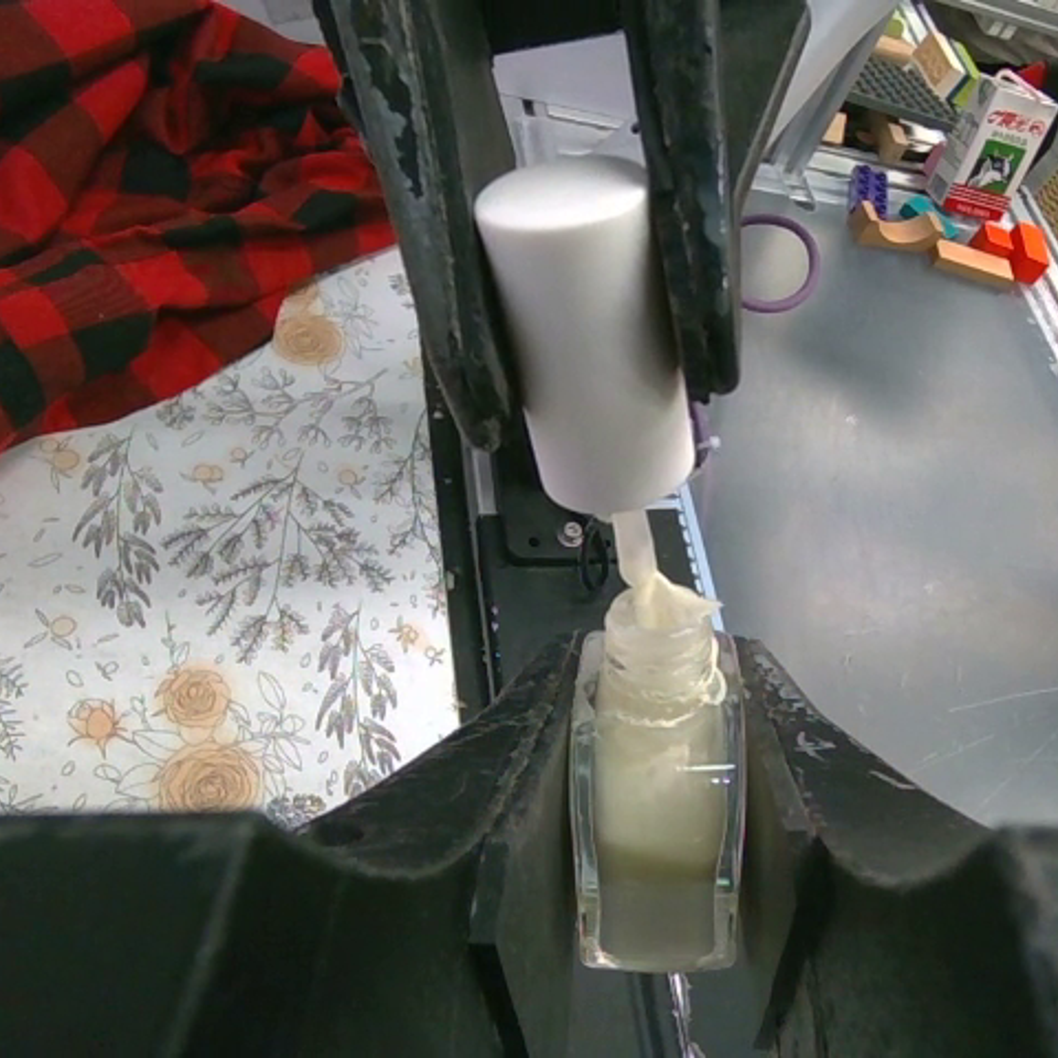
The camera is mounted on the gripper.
Tell me the distance between the camera and the white cylindrical cap at (560, 210). 8 cm
how long the white cylindrical cap at (560, 210) is? 3 cm
3.3 cm of clearance, enough for the white cylindrical cap at (560, 210)? True or false? true
camera to the red-and-black plaid sleeve at (73, 175) distance pls 49 cm
